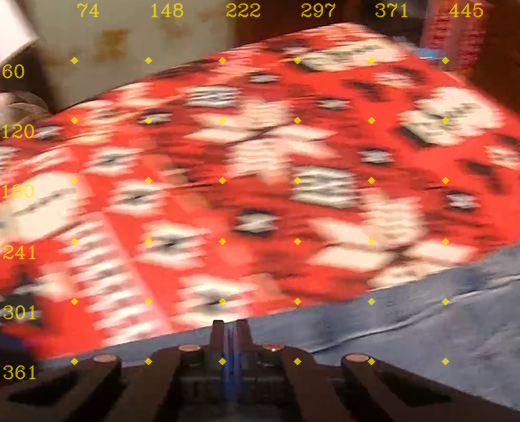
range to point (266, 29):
1.675m.
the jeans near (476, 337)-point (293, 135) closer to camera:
The jeans near (476, 337).
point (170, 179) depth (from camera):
0.242m.
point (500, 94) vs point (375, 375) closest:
Point (375, 375).
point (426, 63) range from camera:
0.386m.
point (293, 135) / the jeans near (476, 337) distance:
0.183m.
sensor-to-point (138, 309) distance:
0.180m.
